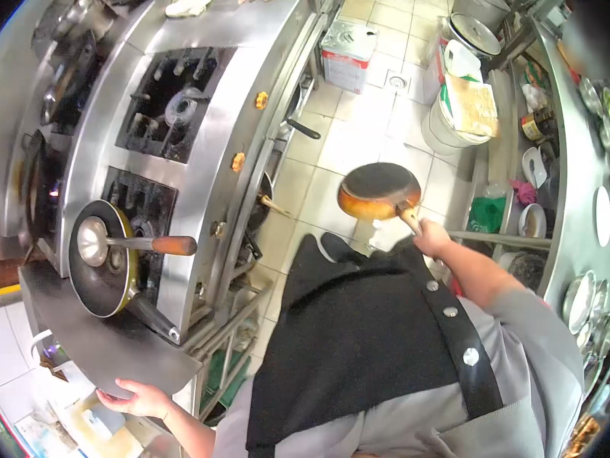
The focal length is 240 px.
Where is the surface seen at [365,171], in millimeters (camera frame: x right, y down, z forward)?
(202, -191, 741)

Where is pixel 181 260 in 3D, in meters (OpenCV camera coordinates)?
(-0.265, 0.068, 0.450)

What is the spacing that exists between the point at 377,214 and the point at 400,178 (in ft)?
0.464

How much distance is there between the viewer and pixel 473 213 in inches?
36.40

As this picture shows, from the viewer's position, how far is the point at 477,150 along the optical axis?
37.86 inches

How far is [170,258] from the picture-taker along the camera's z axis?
17.76 inches

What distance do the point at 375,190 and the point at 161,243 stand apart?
1.860 ft

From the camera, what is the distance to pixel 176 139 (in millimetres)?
442

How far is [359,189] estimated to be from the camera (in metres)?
0.689

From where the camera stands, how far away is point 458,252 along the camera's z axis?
408mm

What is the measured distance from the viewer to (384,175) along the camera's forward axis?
2.263 feet

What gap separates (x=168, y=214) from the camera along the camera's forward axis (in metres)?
0.450

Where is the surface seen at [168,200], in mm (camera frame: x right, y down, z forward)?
(-295, -64, 446)

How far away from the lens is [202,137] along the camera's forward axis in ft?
1.425
